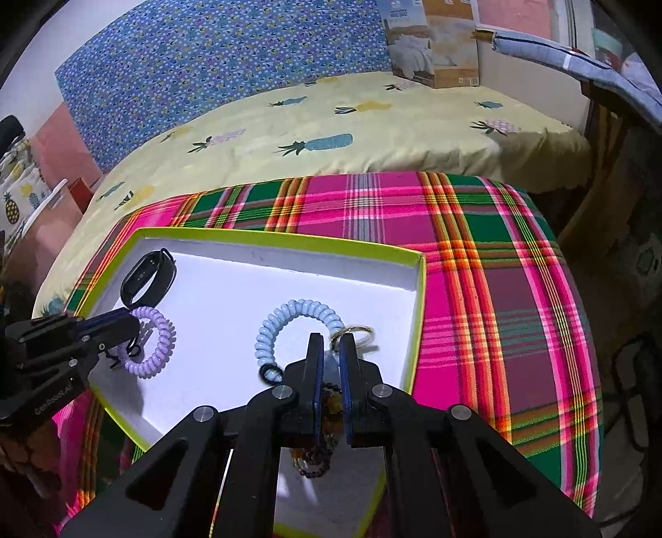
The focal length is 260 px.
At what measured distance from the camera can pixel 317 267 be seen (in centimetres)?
16.8

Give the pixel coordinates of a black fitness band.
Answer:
(144, 277)

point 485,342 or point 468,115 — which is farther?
point 468,115

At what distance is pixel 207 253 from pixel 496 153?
579 mm

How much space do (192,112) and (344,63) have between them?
811 millimetres

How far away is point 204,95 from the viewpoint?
89.4cm

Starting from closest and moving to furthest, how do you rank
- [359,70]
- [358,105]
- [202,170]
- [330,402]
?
[330,402], [202,170], [358,105], [359,70]

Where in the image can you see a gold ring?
(336, 338)

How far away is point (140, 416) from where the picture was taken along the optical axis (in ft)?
0.398

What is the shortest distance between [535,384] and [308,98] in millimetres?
1075

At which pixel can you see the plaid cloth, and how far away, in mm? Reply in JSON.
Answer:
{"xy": [497, 269], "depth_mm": 150}

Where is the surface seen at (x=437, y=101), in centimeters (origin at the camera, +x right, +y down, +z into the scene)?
(37.3, -61.2, 66.8)

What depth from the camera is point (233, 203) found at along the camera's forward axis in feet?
0.828

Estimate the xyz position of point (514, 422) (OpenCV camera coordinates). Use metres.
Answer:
(0.098, 0.077, 0.092)

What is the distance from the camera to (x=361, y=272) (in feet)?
0.519

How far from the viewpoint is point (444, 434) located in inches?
2.40

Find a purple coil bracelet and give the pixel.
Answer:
(161, 348)

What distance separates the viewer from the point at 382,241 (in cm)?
18.4

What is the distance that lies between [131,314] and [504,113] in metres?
1.046

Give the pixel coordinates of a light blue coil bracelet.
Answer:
(297, 319)

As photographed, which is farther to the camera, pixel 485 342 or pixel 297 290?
pixel 297 290

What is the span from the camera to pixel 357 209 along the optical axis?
0.210 m
